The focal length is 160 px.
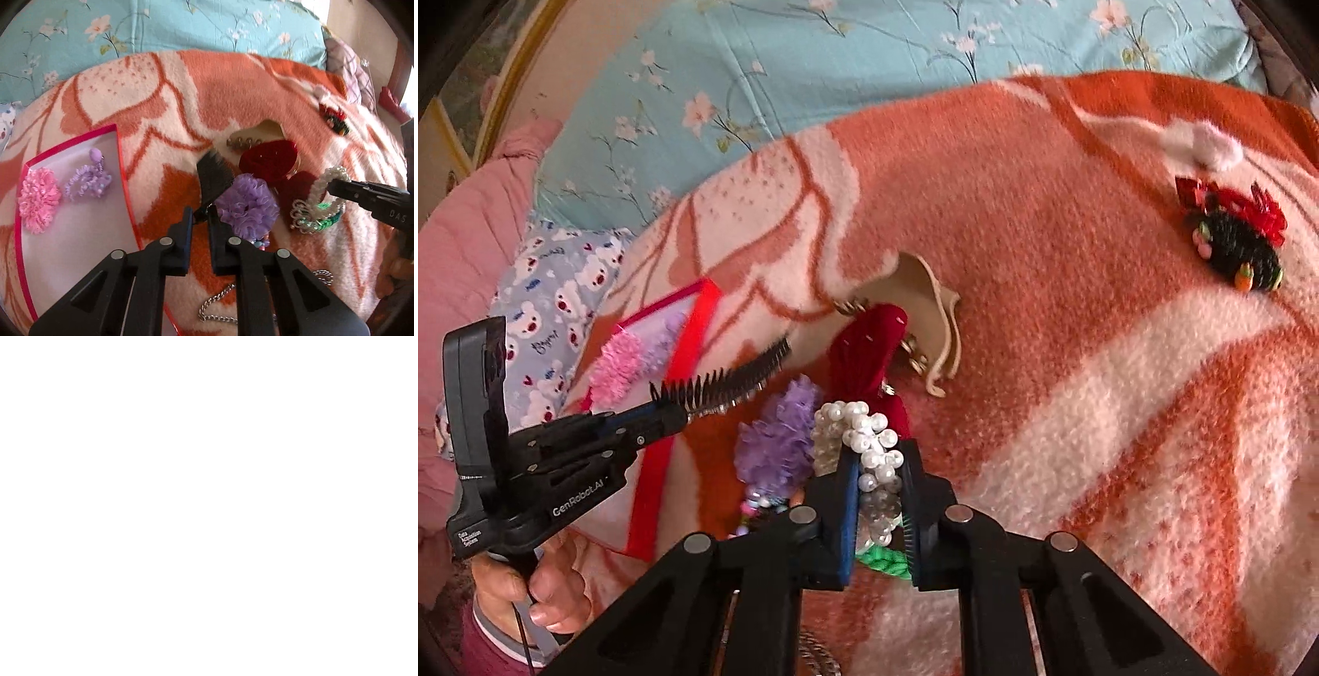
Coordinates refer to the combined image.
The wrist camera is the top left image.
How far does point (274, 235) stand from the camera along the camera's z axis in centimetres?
17.1

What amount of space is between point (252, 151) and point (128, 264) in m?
0.198

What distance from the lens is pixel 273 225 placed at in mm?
178

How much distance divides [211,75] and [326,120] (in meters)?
0.295

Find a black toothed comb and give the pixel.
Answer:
[213, 178]

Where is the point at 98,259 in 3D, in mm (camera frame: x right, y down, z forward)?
(-113, 102, 132)

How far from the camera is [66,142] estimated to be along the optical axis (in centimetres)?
18.8

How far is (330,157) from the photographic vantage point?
0.221 m

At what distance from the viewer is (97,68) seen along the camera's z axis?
0.830 ft

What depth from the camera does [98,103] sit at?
0.843 ft

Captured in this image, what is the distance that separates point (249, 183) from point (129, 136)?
0.194 metres

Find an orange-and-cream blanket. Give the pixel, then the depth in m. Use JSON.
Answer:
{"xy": [232, 90], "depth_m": 0.310}

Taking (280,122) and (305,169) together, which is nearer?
(305,169)

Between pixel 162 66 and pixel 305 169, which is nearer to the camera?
pixel 305 169

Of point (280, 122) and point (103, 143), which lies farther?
point (280, 122)

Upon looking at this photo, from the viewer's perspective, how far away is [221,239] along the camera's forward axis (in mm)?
83

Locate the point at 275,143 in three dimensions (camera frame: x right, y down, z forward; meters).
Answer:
(0.109, -0.037, 0.207)

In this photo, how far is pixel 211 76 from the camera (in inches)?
12.95

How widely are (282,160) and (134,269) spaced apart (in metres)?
0.208
